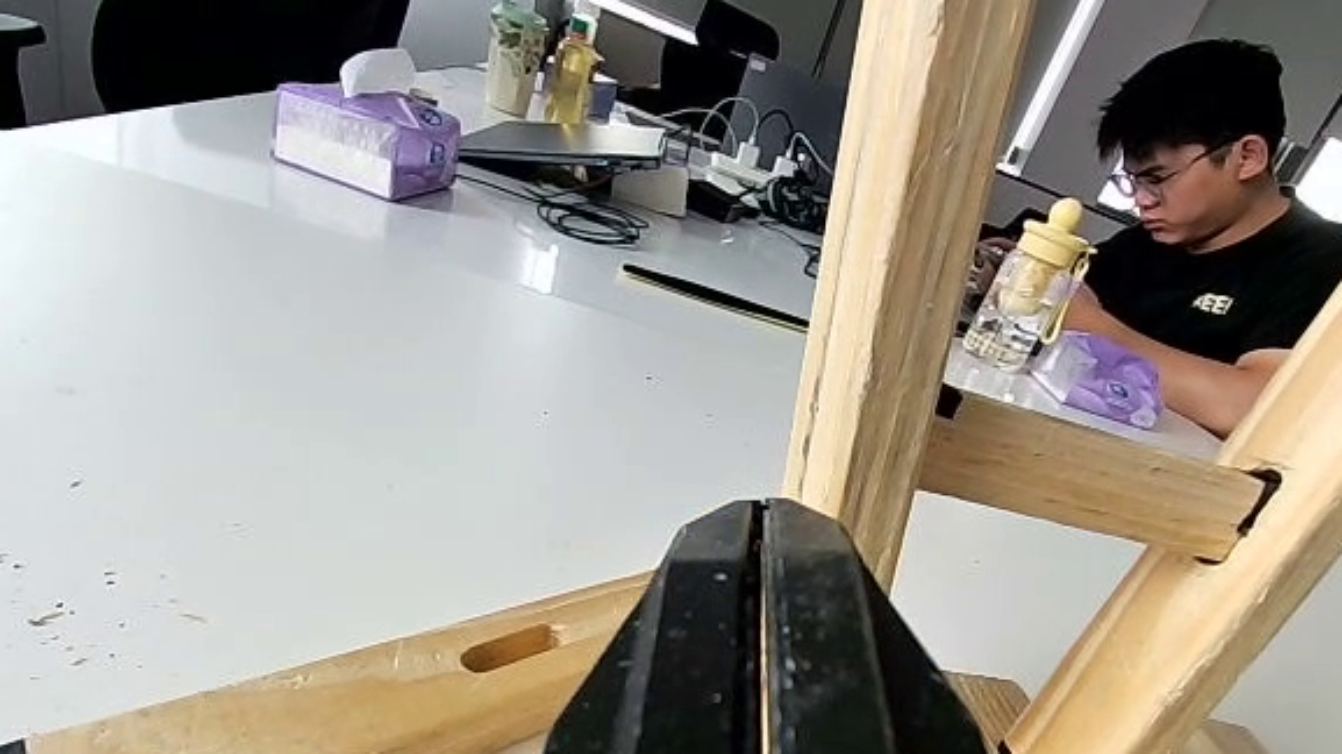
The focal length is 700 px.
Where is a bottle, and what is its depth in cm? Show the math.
Pixel: (1022, 313)
Endpoints: (1004, 268), (1068, 300)
Apparent size = √((1068 − 1004)² + (300 − 268)²) = 72 px
True size ≈ 7.9 cm
Distance = focal length × true size ÷ apparent size = 700 × 7.9 ÷ 72 = 76.8 cm
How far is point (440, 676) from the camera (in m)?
0.188
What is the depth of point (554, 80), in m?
1.065
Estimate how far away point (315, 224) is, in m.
0.469
